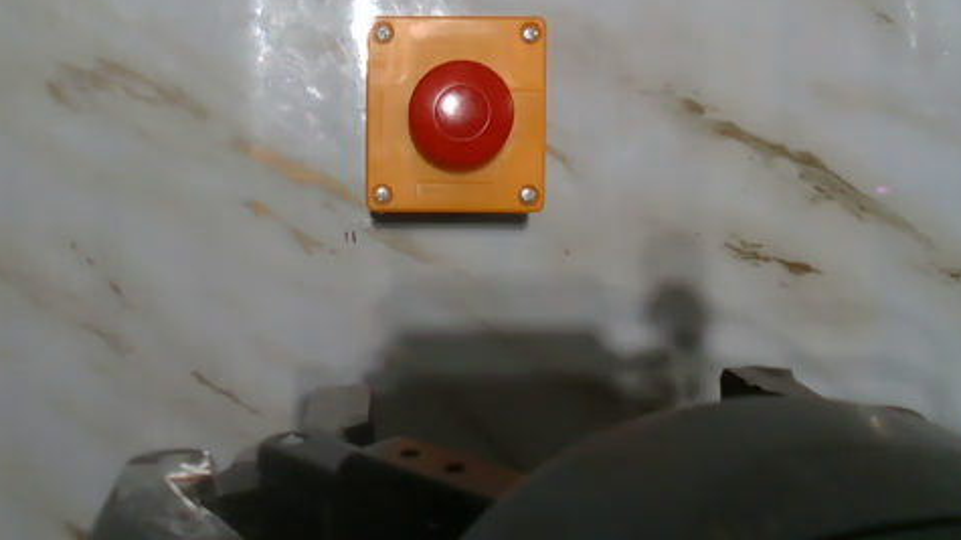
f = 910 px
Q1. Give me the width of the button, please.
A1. approx. 3.9cm

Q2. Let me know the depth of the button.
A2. approx. 34.8cm

